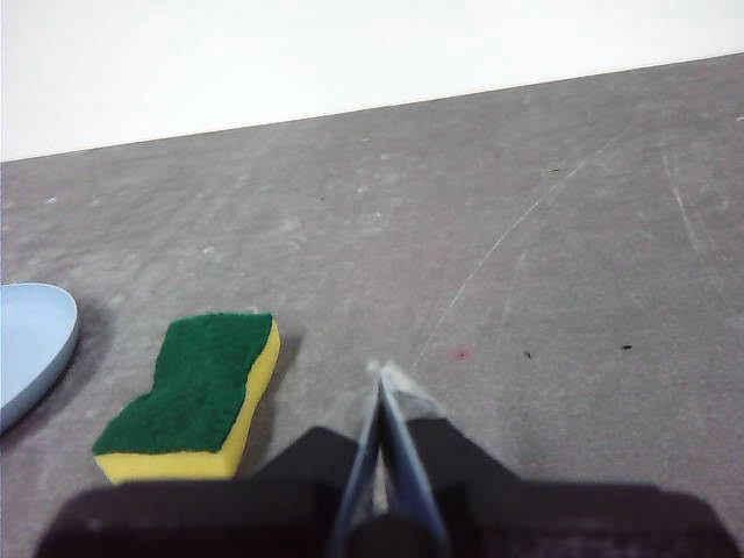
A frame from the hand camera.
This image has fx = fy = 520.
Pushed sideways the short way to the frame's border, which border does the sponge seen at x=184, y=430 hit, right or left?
Left
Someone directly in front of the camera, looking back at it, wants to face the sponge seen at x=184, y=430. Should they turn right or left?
Right
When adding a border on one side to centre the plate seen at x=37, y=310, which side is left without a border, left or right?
Right
